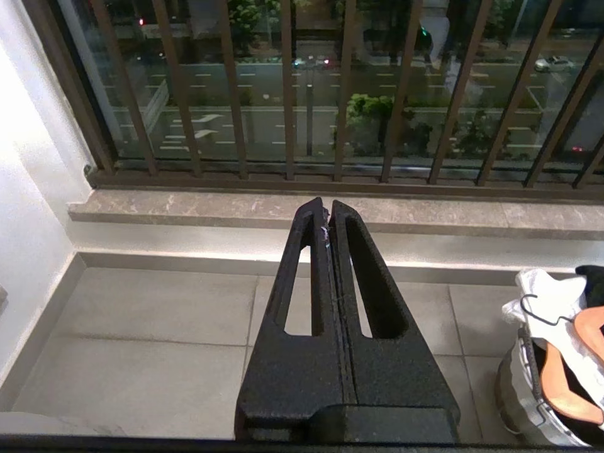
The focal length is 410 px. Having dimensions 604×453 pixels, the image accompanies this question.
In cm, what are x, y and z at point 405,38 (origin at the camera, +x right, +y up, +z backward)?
(20.9, 38.1, -84.2)

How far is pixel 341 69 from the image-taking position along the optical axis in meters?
0.891

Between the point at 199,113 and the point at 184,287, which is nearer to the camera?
the point at 199,113

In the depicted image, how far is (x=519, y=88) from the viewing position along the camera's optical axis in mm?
904

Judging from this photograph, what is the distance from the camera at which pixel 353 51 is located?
87.3 centimetres

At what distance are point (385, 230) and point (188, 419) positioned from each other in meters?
0.691

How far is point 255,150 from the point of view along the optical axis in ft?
3.549

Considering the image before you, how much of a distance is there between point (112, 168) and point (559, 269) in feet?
4.294

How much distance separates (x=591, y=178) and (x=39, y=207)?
1486 mm

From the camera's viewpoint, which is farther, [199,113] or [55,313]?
[55,313]

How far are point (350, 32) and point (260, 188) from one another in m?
0.456

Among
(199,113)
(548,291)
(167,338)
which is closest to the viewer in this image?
(548,291)

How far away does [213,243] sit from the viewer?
1.210m

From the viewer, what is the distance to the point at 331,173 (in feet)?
3.642

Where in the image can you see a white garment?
[547, 302]

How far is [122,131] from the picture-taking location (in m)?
1.095

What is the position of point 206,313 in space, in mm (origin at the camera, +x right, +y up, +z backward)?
(-282, -255, -1199)

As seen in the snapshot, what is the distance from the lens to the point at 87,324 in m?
1.172

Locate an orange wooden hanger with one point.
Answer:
(600, 342)

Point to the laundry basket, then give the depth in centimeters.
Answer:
(516, 391), 82.2 centimeters
